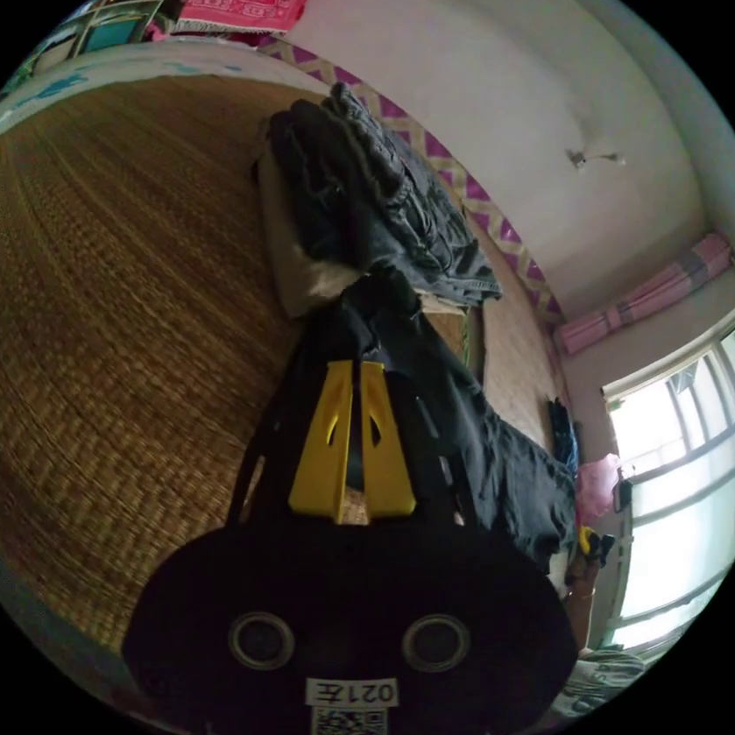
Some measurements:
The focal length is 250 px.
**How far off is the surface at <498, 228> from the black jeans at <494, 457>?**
2148 mm.

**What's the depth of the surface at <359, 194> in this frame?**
212 mm.

